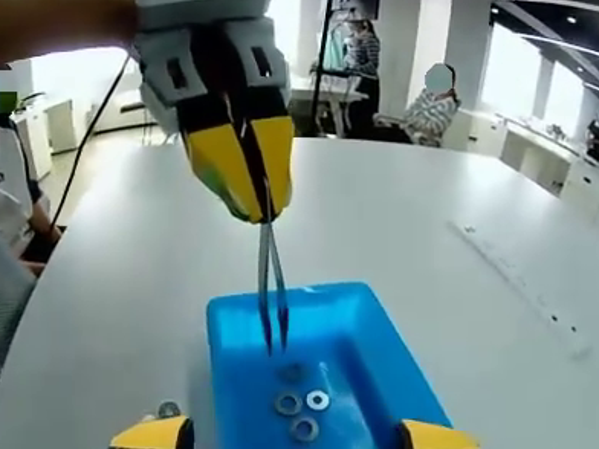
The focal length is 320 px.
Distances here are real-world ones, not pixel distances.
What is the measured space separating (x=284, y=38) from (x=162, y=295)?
3959 mm

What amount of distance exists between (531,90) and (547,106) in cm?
52.7

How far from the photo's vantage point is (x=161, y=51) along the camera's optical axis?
0.483 feet

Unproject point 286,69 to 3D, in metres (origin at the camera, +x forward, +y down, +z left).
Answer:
(0.165, -0.087, 0.007)

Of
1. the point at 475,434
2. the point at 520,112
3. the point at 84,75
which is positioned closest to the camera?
the point at 475,434

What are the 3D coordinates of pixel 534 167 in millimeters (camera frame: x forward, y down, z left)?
(2644, -696, -2370)

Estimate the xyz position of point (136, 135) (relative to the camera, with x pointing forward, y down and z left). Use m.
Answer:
(3.758, -1.246, 2.099)

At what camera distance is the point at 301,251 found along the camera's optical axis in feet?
1.21

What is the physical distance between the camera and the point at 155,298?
280mm

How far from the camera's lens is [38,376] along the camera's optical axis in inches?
7.09

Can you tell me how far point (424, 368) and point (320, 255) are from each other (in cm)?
17.4

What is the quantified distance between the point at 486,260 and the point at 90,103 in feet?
15.53

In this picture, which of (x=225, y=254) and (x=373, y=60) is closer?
(x=225, y=254)

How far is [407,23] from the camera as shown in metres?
3.67

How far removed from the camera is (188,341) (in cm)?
24.0

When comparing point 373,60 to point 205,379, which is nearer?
point 205,379

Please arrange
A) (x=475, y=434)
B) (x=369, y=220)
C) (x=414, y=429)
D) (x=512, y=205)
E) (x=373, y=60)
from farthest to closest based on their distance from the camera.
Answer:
1. (x=373, y=60)
2. (x=512, y=205)
3. (x=369, y=220)
4. (x=475, y=434)
5. (x=414, y=429)

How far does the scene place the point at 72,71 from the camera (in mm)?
3148

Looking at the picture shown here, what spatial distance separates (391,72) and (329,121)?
87.98 inches

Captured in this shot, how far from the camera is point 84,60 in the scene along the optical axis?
316.7 centimetres

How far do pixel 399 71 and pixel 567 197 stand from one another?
2930mm

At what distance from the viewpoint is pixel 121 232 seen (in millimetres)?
378
